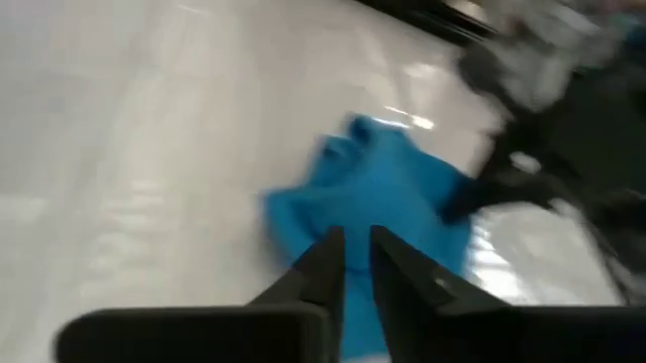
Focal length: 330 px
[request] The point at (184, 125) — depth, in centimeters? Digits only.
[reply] 22.6
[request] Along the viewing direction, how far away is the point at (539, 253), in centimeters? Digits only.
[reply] 31.7
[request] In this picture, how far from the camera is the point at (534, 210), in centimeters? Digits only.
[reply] 35.5
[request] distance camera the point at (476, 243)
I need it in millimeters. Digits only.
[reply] 289
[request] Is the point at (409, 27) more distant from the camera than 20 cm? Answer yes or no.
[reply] Yes.
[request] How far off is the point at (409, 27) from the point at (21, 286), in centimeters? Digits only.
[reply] 49.5
